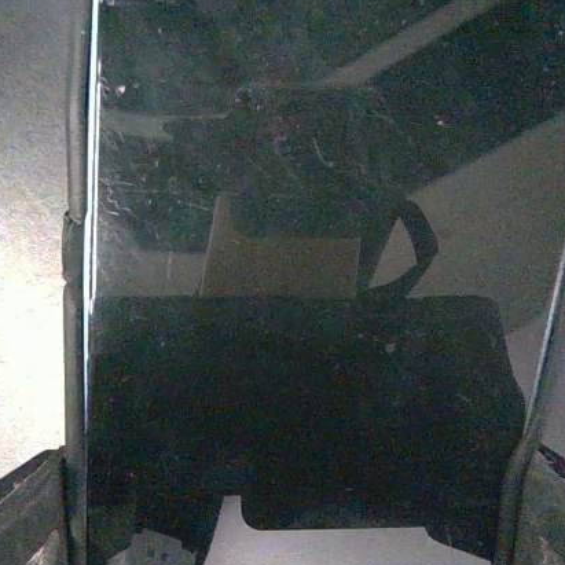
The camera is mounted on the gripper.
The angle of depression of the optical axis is 85 deg.
